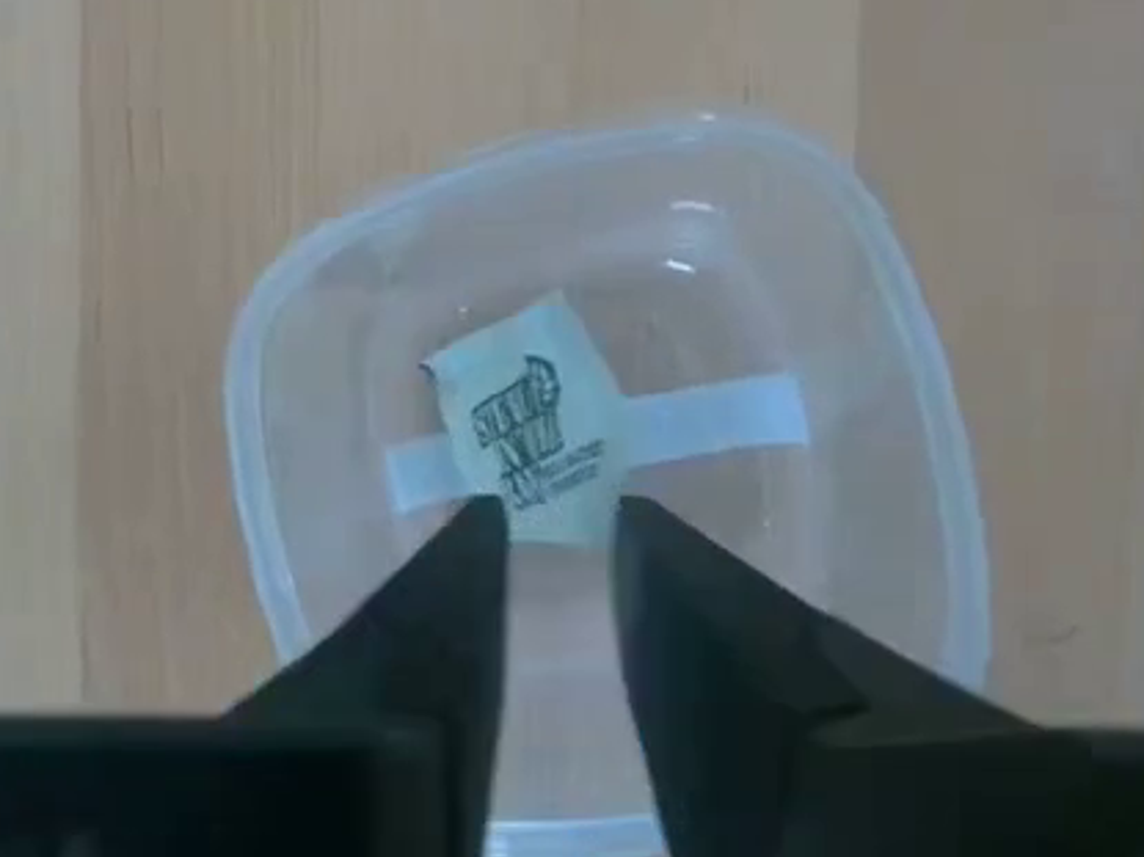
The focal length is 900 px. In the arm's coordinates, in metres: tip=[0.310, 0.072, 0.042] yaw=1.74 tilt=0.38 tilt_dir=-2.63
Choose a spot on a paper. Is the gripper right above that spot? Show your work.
Paper: pixel (533, 400)
Going straight down, the gripper lands at: (576, 510)
Error right in the image ≈ -0.007 m
Error up in the image ≈ 0.019 m
Image right, in the arm's axes = (cos(yaw), sin(yaw)) = (cos(1.74), sin(1.74)) = (-0.168, 0.986)
Image up, in the arm's axes = (-sin(yaw), cos(yaw)) = (-0.986, -0.168)
Move = error right · image right + error up · image up = -0.007 · (-0.168, 0.986) + 0.019 · (-0.986, -0.168) = (-0.018, -0.010) m
New position = tip + move = (0.310, 0.072) + (-0.018, -0.010) = (0.292, 0.062) m
Distance to move = √((-0.018)² + (-0.010)²) = 0.021 m
Lined up (within 0.02 m)? 0.021 ≥ 0.02, so no
